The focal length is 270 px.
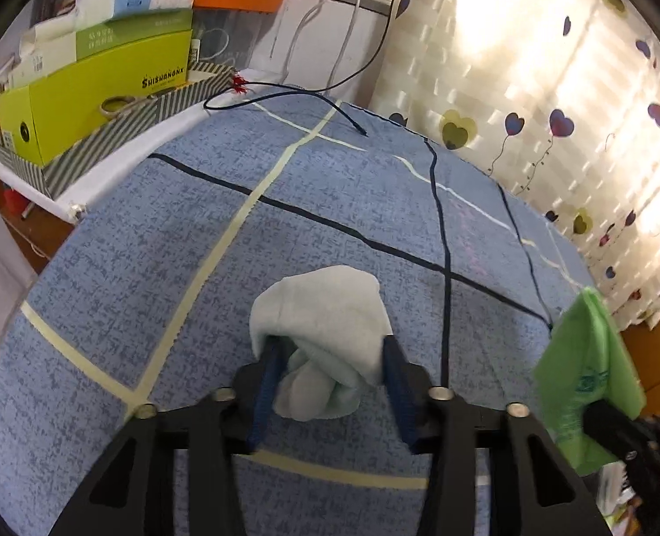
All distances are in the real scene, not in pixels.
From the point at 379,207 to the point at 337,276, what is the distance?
11.3cm

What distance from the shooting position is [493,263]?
0.221 metres

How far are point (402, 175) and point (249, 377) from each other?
0.237 metres

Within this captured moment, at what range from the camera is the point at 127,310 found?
3.93 inches

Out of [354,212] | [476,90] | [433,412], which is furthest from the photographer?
[476,90]

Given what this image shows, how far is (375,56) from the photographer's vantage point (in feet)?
1.053

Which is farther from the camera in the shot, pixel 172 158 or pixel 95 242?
pixel 172 158

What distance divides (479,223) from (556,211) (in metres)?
0.379

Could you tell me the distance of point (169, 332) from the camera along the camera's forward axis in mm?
103

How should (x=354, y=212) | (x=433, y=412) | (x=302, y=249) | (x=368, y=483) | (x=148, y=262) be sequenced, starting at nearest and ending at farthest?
(x=433, y=412)
(x=368, y=483)
(x=148, y=262)
(x=302, y=249)
(x=354, y=212)

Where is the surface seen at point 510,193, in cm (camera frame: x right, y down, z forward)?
(30.9, -12.9, 37.7)

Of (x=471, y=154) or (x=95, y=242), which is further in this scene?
(x=471, y=154)

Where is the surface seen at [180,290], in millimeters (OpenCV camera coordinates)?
(-72, 10, 116)

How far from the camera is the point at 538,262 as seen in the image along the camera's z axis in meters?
0.271

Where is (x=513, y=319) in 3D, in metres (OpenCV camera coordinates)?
(0.152, 0.041, 0.184)

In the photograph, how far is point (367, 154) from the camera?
25.6 centimetres

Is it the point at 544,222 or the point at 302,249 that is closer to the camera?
the point at 302,249

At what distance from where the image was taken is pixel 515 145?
0.351m

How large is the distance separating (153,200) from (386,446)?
187 mm

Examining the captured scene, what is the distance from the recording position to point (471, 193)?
0.972 feet

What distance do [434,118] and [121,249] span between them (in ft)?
1.419

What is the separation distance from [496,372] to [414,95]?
0.378 m

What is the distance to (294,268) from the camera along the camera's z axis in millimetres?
145
